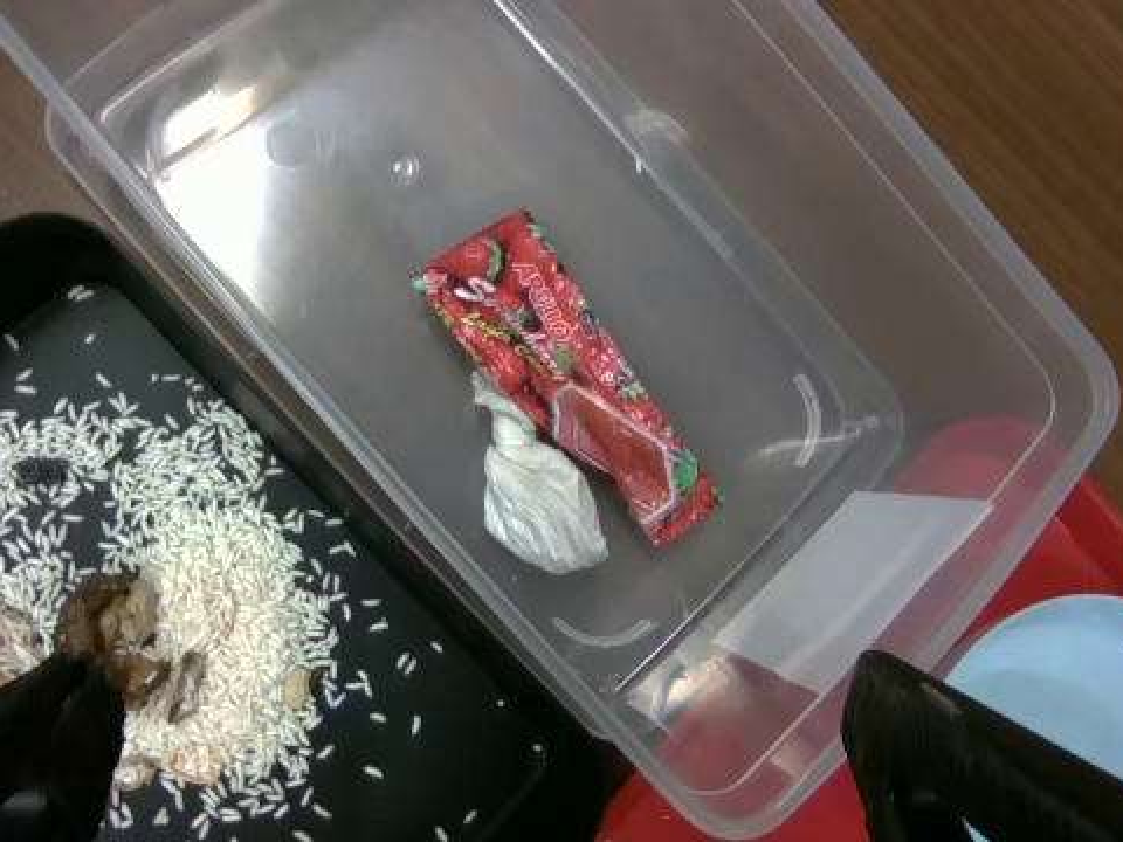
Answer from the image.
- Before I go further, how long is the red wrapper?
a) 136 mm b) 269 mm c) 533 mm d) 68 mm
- a
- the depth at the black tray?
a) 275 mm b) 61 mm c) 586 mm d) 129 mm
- a
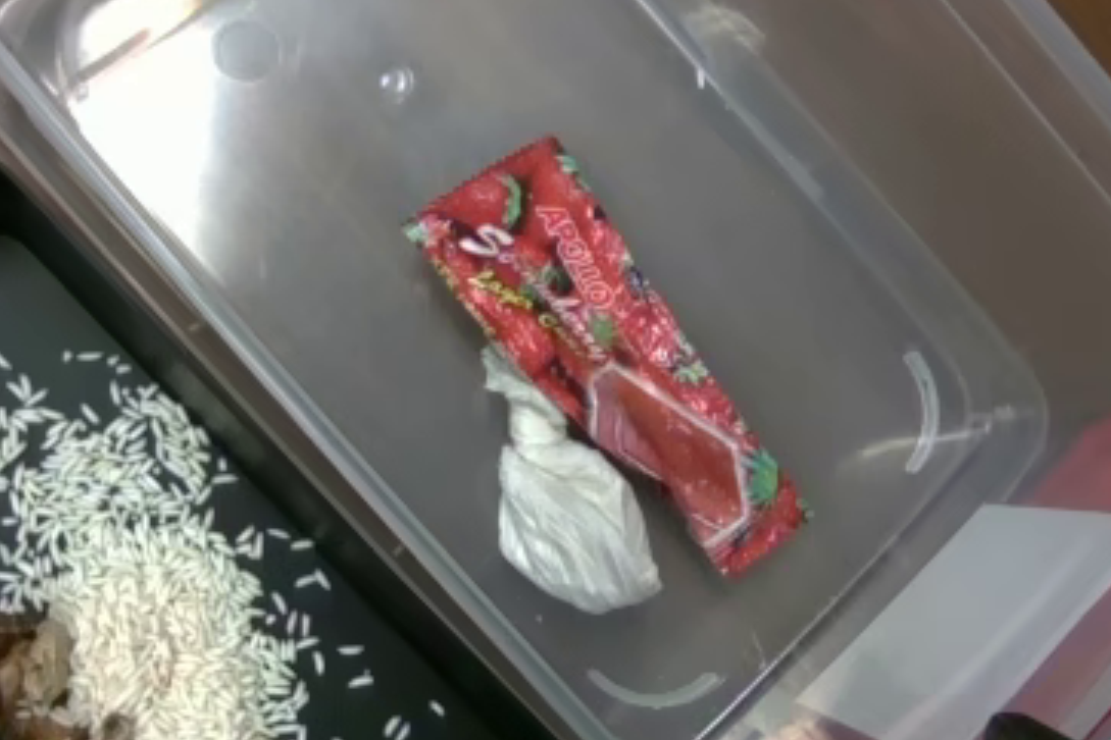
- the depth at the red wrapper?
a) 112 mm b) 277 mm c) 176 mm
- b
